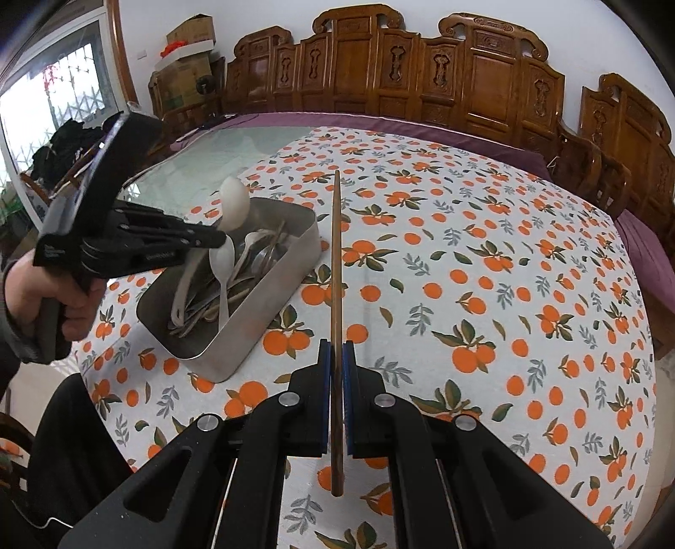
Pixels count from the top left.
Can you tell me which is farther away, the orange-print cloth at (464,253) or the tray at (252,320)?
the orange-print cloth

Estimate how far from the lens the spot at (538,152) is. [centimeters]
77.7 centimetres

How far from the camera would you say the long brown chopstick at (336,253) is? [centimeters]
15.5 centimetres

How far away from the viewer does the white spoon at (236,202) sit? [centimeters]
24.1 centimetres

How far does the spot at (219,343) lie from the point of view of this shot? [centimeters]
19.0 centimetres

